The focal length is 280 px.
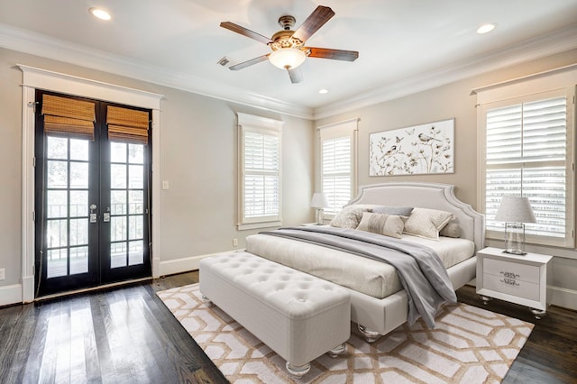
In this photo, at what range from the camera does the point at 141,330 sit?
2430 mm

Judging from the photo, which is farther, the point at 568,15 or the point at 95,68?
the point at 95,68

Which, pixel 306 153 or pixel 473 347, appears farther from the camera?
pixel 306 153

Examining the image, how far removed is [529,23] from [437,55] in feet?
2.86

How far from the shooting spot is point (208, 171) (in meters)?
4.35

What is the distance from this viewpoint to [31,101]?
119 inches

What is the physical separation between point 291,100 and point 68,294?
14.4 feet

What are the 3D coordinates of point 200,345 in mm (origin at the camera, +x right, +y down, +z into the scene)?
(-694, 1213, 2184)

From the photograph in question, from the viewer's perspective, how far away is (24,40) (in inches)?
116

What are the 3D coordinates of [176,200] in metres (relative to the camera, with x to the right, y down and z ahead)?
(-1.63, 0.12, 4.03)

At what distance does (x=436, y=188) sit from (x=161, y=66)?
13.5 feet

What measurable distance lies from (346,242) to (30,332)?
2.89 meters

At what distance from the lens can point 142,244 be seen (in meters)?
3.80

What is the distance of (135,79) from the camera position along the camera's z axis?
3.70 meters

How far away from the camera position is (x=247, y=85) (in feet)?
14.4

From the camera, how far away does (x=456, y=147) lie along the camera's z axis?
12.3ft

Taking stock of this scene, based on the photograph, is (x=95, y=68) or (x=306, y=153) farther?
(x=306, y=153)

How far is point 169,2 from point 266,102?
2635 millimetres

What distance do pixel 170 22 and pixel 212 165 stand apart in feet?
6.79

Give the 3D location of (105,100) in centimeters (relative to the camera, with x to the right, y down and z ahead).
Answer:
(-230, -115, 347)

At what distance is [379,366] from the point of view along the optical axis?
6.30 feet

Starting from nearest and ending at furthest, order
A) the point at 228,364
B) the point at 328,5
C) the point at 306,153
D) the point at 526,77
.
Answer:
the point at 228,364
the point at 328,5
the point at 526,77
the point at 306,153

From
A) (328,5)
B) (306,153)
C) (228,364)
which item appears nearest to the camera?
(228,364)
